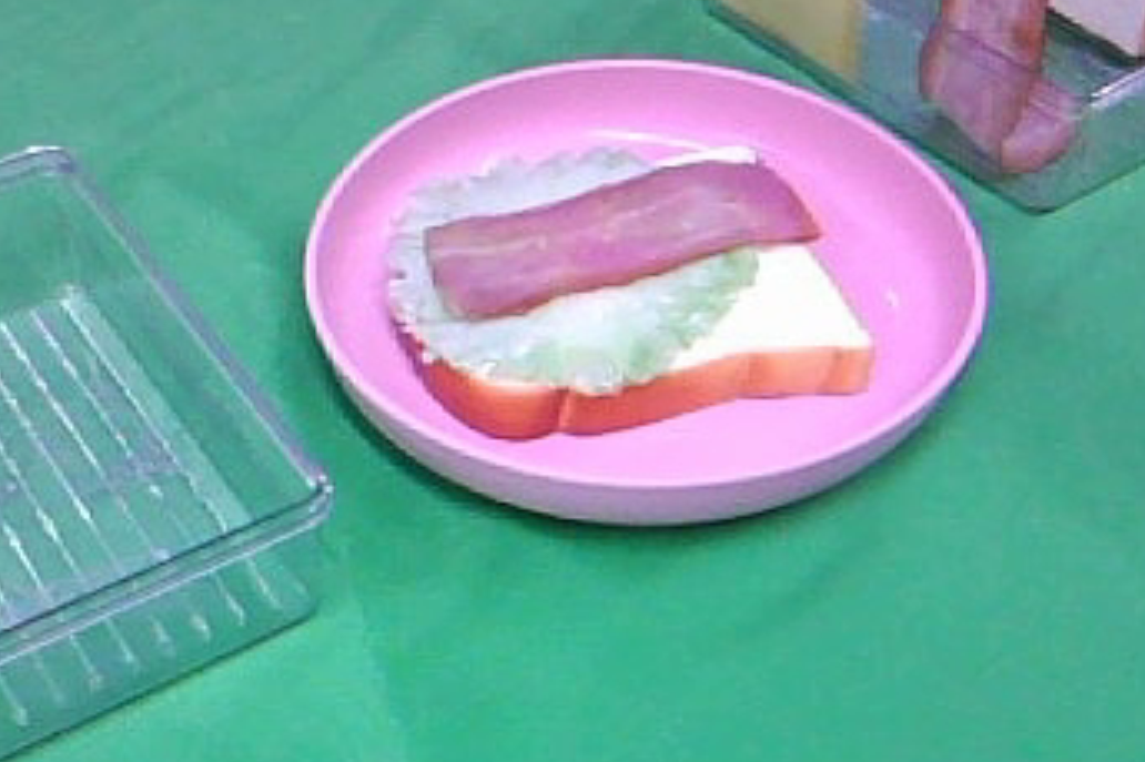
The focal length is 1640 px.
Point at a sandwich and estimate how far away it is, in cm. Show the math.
Pixel: (574, 294)
Opposite edges: (398, 323), (812, 254)
Span in pixels = √((812 − 398)² + (323 − 254)²) = 420 px
Actual span ≈ 13.5 cm
Depth = focal length × actual span / span in pixels = 1640 × 13.5 / 420 = 52.7 cm
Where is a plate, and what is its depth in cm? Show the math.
Pixel: (900, 247)
Opposite edges: (307, 292), (986, 292)
Span in pixels = 986 − 307 = 679 px
Actual span ≈ 20.7 cm
Depth = focal length × actual span / span in pixels = 1640 × 20.7 / 679 = 50.0 cm
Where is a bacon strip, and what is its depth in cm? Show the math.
Pixel: (640, 227)
Opposite edges: (433, 279), (791, 188)
Span in pixels = √((791 − 433)² + (279 − 188)²) = 369 px
Actual span ≈ 12.5 cm
Depth = focal length × actual span / span in pixels = 1640 × 12.5 / 369 = 55.6 cm
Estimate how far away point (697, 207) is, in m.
0.528
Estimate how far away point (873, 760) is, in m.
0.426
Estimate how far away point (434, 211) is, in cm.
54.2
